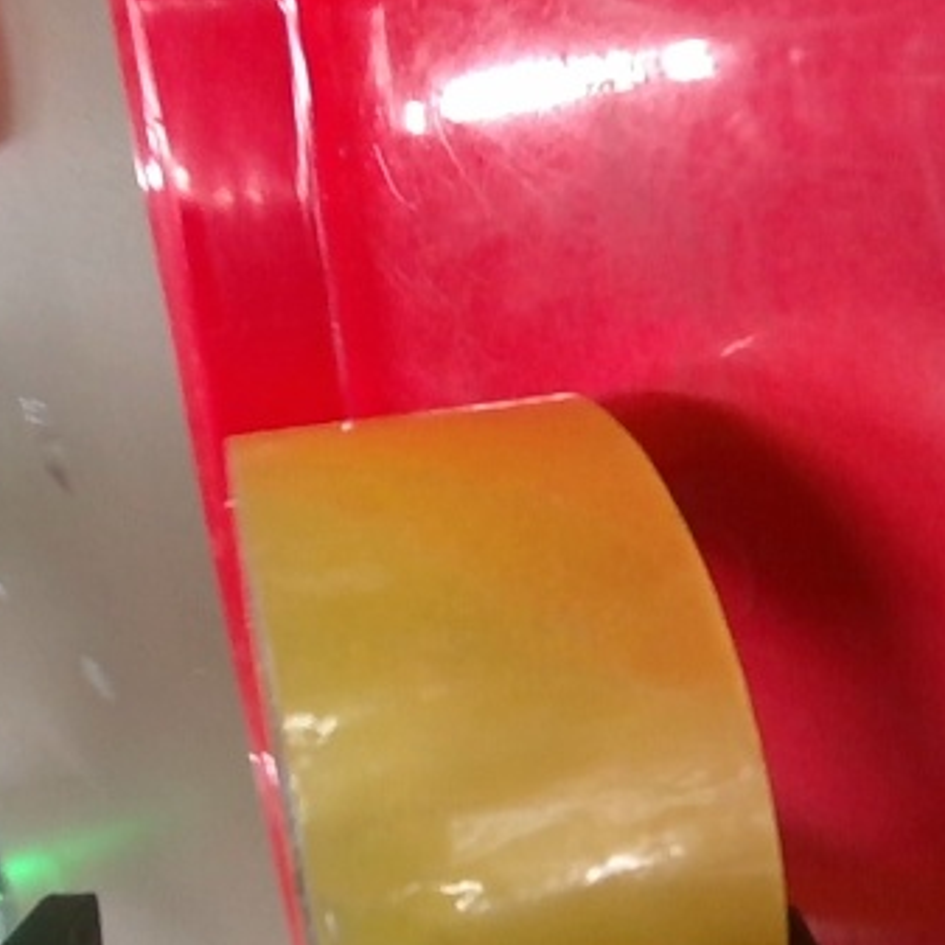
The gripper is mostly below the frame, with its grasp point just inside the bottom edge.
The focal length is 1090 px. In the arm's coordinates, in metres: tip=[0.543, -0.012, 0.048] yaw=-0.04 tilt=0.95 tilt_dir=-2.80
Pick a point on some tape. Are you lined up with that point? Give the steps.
Tape: pixel (525, 766)
Spot straight below the gripper: (660, 796)
Gap right in the image ≈ 0.037 m (measured parallel to the ground, though from here the point appears left of the landing spot)
Gap up in the image ≈ 0.057 m
Image right, in the arm's axes = (cos(yaw), sin(yaw)) = (cos(-0.04), sin(-0.04)) = (0.999, -0.040)
Image up, in the arm's axes = (-sin(yaw), cos(yaw)) = (0.040, 0.999)
Move = gap right * image right + gap up * image up = 0.037 * (0.999, -0.040) + 0.057 * (0.040, 0.999) = (0.039, 0.055) m
Goal = tip + move = (0.543, -0.012) + (0.039, 0.055) = (0.582, 0.043) m
Distance to move = sqrt(0.039^2 + 0.055^2) = 0.067 m
Lined up (within 0.02 m)? 0.067 >= 0.02, so no
